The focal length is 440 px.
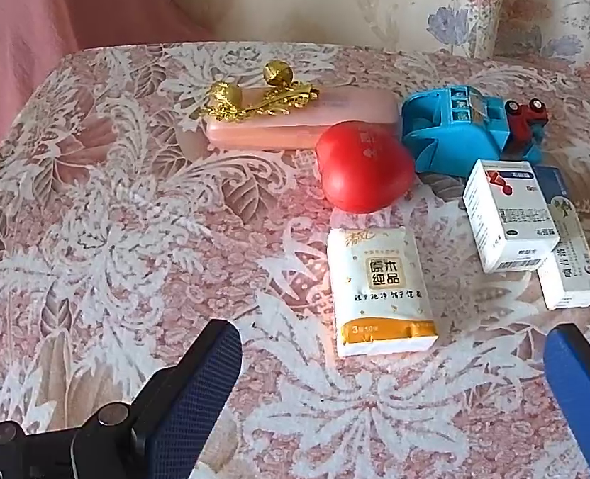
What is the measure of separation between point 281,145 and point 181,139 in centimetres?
8.7

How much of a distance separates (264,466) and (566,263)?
0.217m

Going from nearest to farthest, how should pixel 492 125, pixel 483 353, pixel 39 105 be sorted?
pixel 483 353
pixel 492 125
pixel 39 105

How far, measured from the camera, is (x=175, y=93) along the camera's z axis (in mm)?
380

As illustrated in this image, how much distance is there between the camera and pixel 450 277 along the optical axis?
0.873 ft

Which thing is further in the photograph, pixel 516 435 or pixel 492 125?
pixel 492 125

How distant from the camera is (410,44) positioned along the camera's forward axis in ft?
2.087

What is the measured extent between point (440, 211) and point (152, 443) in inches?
10.39

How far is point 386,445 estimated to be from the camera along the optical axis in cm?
21.1

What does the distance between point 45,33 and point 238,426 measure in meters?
0.549

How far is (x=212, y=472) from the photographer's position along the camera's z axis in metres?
0.205

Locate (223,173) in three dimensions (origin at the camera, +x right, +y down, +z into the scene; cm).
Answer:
(-5.4, -4.8, 32.1)

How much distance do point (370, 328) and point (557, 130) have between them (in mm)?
282

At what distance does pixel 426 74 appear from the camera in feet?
1.289

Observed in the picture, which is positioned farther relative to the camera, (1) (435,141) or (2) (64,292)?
(1) (435,141)

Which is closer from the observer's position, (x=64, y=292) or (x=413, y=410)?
(x=413, y=410)

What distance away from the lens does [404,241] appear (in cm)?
25.1

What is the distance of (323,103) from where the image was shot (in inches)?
12.19

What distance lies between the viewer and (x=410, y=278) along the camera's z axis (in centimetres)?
23.5

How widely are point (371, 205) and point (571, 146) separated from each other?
0.722ft

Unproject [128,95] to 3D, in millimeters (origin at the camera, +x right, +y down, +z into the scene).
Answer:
(-164, -131, 381)

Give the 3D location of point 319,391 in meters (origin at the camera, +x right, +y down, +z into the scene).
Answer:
(0.011, 0.083, 0.230)

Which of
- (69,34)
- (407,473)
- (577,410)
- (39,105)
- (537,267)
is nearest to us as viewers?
(577,410)
